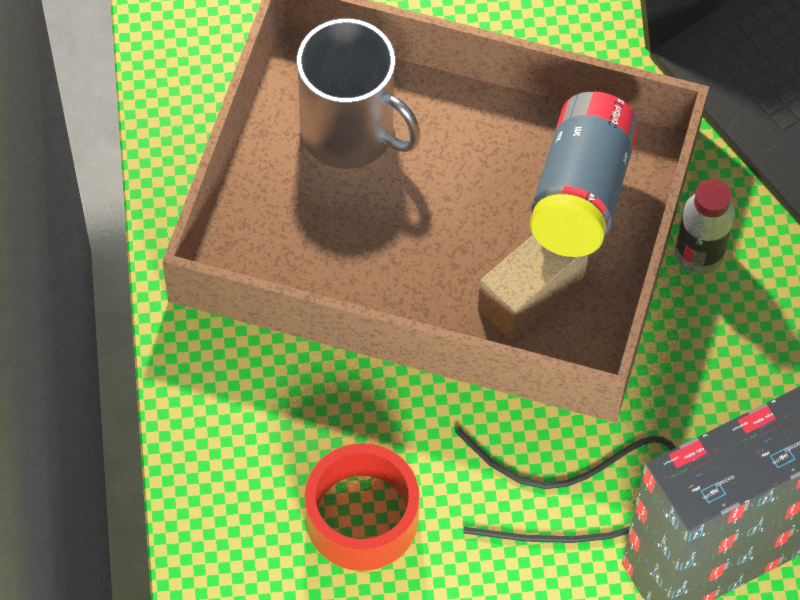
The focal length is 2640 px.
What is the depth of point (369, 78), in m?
2.34
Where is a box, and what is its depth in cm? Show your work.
Position in the image: (527, 286)
Endpoints: (487, 318), (559, 255)
Size in pixels = √((559 − 487)² + (318 − 255)²) = 96 px
Real size ≈ 8.4 cm
Distance = focal length × real size ÷ size in pixels = 2640 × 8.4 ÷ 96 = 231.0 cm
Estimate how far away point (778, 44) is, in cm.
239.0
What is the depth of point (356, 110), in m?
2.25
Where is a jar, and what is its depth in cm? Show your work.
Position in the image: (583, 174)
Endpoints: (559, 254), (607, 94)
Size in pixels = √((607 − 559)² + (254 − 94)²) = 167 px
Real size ≈ 15.0 cm
Distance = focal length × real size ÷ size in pixels = 2640 × 15.0 ÷ 167 = 237.1 cm
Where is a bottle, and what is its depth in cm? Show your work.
Position in the image: (705, 228)
Endpoints: (681, 220), (730, 232)
Size in pixels = √((730 − 681)² + (232 − 220)²) = 50 px
Real size ≈ 4.3 cm
Distance = focal length × real size ÷ size in pixels = 2640 × 4.3 ÷ 50 = 227.0 cm
